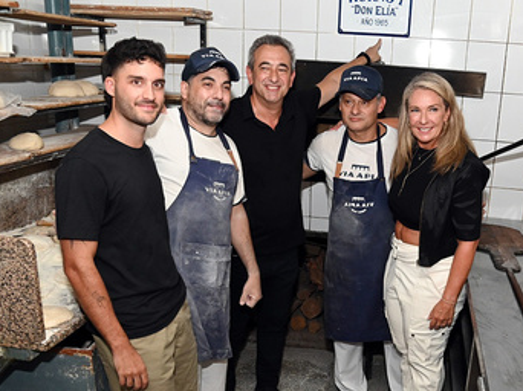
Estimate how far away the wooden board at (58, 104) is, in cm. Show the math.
Opposite edges: (22, 104), (104, 101)
True size ≈ 37.7 cm
Apparent size = sqrt((104 - 22)^2 + (104 - 101)^2) = 82 px
Focal length ≈ 570 px
Distance = focal length * true size / apparent size = 570 * 37.7 / 82 = 262.1 cm
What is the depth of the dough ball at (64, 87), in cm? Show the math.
Opposite edges: (48, 90), (83, 90)
True size ≈ 17.6 cm
Apparent size = 83 - 48 = 35 px
Distance = focal length * true size / apparent size = 570 * 17.6 / 35 = 286.6 cm
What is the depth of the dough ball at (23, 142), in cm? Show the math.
Opposite edges: (7, 142), (43, 142)
True size ≈ 15.6 cm
Apparent size = 43 - 7 = 36 px
Distance = focal length * true size / apparent size = 570 * 15.6 / 36 = 247.0 cm
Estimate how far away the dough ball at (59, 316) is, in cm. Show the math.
Opposite edges: (42, 316), (74, 316)
True size ≈ 11.0 cm
Apparent size = 74 - 42 = 32 px
Distance = focal length * true size / apparent size = 570 * 11.0 / 32 = 195.9 cm
